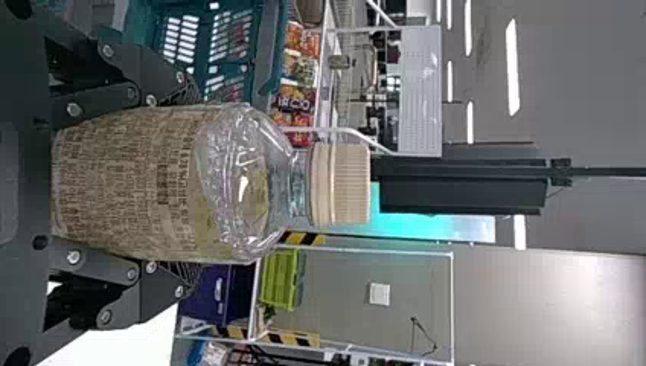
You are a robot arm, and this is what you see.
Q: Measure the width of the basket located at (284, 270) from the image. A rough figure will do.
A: 0.3 m
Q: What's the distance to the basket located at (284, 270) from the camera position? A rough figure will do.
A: 1.9 m
